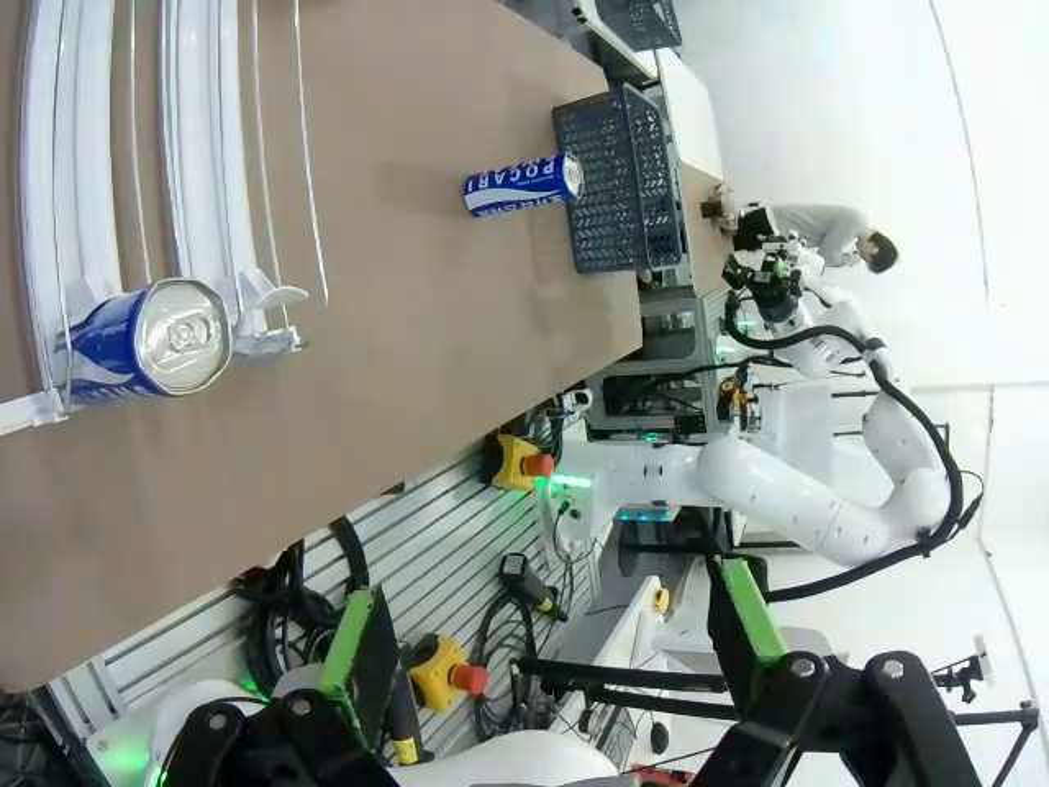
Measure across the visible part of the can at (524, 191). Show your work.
Real size ≈ 5.0 cm
Edges: (519, 164), (528, 208)
Size in the image = √((528 - 519)² + (208 - 164)²) = 45 px
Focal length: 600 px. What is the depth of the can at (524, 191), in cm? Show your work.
Depth = focal length · real size / size in the image = 600 · 5.0 / 45 = 66.7 cm
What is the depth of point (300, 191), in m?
0.448
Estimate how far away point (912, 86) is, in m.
2.987
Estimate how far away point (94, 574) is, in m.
0.290
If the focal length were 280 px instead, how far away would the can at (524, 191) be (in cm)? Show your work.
Depth = focal length · real size / size in the image = 280 · 5.0 / 45 = 31.1 cm
